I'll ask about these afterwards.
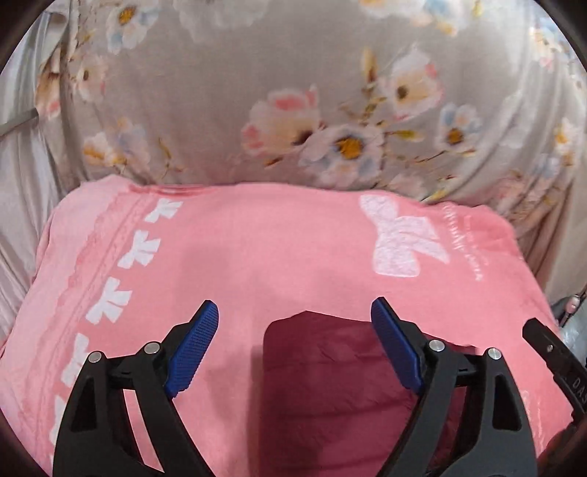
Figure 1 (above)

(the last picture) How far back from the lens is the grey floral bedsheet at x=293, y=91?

15.5 inches

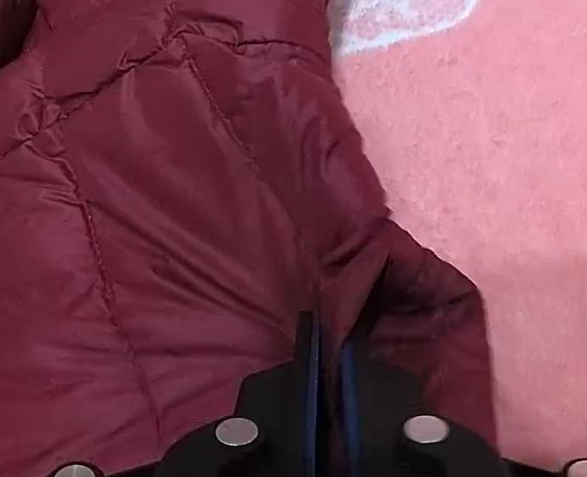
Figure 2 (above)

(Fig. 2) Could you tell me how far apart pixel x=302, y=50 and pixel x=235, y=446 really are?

4.4 inches

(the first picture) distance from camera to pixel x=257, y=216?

20.4 inches

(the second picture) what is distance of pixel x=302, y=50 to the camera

5.8 inches

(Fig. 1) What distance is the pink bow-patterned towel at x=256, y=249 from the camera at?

18.2 inches

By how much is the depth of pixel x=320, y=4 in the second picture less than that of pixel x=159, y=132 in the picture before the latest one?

11.4 inches

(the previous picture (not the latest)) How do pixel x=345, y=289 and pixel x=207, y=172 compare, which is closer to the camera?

pixel x=345, y=289

